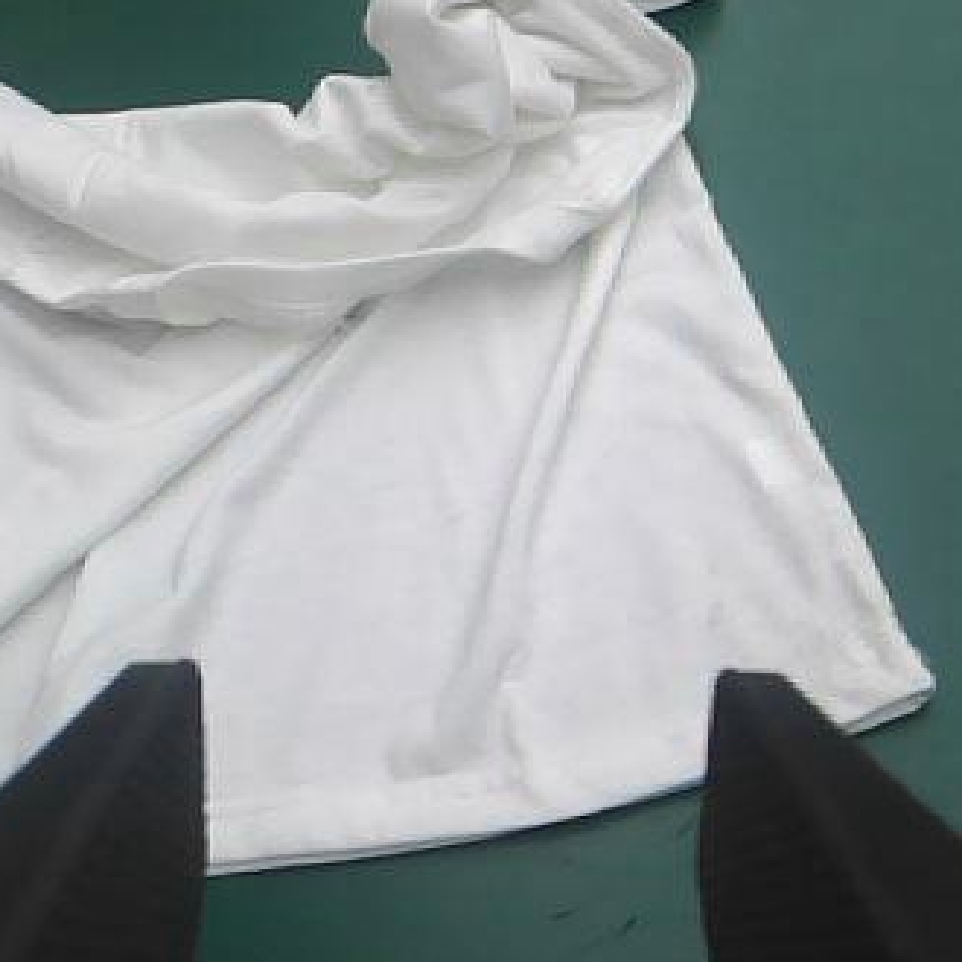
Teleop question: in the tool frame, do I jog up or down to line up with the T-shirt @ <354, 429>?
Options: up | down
down
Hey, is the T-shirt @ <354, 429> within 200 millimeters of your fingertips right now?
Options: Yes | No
No
